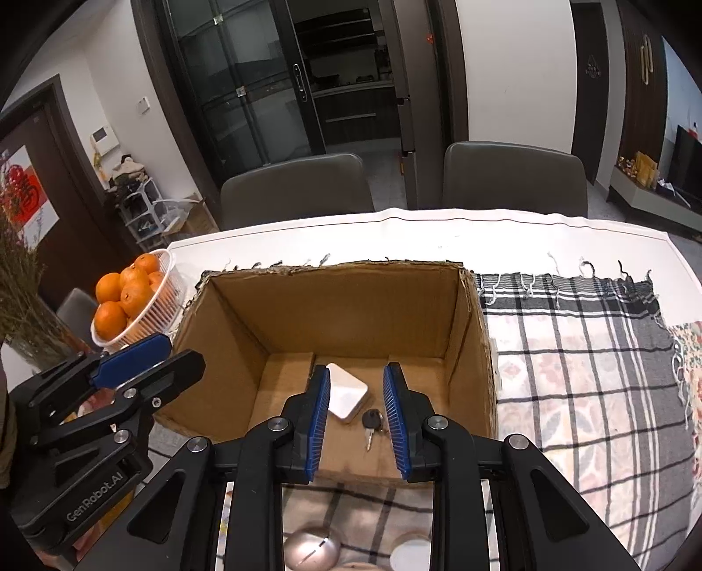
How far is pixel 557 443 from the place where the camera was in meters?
0.200

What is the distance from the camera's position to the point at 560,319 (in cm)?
29.3

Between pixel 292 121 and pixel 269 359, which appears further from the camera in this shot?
pixel 292 121

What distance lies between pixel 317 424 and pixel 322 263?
38.1 cm

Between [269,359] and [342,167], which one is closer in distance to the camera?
[269,359]

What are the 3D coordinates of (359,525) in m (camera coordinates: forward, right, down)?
(0.198, 0.005, 0.218)

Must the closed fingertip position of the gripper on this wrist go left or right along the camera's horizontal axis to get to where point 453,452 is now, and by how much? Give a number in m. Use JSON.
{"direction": "right", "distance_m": 0.026}

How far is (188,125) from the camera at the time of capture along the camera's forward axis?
44.13 inches

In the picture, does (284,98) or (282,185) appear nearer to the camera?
(282,185)

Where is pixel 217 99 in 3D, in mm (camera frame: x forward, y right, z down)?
(1036, -764, -1124)

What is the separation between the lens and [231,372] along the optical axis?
26.0 cm

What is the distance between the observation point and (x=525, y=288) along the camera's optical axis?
33.1 cm

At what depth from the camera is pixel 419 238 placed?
1.462 feet

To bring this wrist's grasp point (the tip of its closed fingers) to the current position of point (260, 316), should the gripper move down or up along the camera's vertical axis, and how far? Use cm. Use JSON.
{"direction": "up", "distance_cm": 2.2}

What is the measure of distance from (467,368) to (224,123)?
5.492 ft

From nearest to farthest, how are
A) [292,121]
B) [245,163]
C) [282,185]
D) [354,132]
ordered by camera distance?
1. [282,185]
2. [292,121]
3. [245,163]
4. [354,132]

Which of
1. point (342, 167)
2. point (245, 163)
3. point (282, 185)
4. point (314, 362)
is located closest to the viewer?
point (314, 362)

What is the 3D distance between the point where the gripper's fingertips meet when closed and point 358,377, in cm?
17.6

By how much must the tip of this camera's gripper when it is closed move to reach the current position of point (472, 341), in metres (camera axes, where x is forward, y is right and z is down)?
(0.037, 0.077, -0.011)

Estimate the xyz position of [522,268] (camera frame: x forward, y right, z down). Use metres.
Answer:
(0.362, 0.260, -0.053)

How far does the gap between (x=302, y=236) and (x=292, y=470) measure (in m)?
0.490

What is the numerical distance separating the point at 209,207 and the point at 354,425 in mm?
1742

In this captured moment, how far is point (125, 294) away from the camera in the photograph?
336mm

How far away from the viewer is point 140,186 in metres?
1.162

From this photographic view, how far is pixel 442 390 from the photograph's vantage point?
0.267 metres

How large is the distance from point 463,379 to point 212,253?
1.868 feet

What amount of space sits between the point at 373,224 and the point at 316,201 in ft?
0.473
